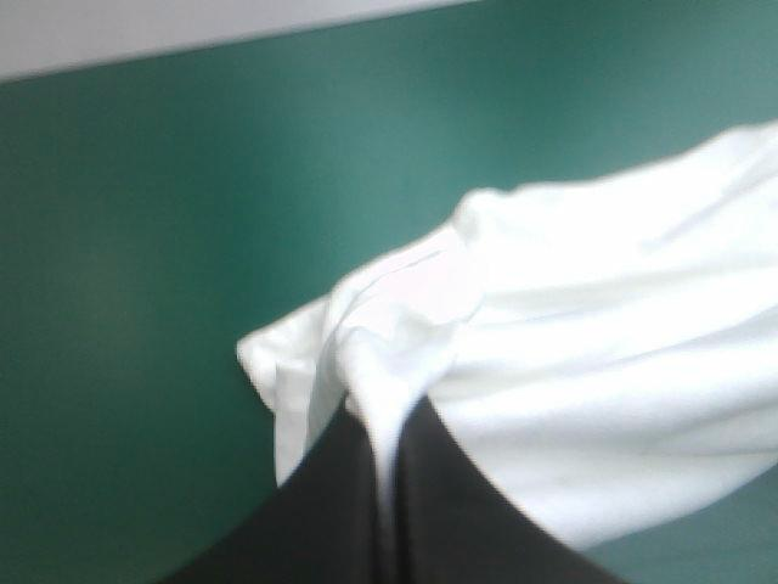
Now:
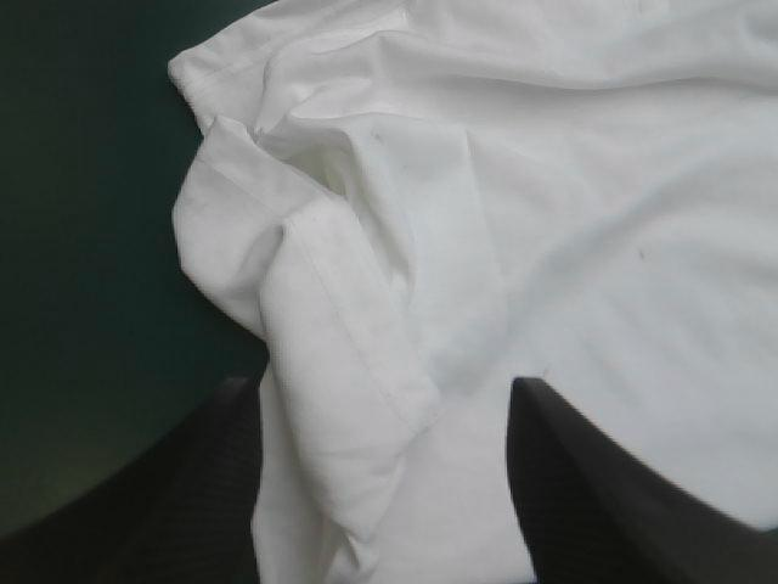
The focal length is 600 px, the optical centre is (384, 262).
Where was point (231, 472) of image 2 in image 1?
on the gripper
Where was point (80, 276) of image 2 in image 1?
out of view
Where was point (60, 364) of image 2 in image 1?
out of view
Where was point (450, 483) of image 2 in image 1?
out of view
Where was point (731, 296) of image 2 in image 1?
out of view
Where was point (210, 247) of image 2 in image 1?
out of view
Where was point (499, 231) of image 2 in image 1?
out of view
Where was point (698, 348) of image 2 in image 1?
out of view
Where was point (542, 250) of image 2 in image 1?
out of view
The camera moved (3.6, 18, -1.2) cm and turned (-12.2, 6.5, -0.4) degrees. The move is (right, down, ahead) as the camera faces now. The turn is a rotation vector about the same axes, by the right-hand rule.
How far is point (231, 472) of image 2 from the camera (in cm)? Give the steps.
In image 1: it moves with the camera, so can't triangulate
Depth ≈ 9.8 cm
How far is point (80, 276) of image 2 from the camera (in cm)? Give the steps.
In image 1: out of view, so can't triangulate
Depth ≈ 28.1 cm
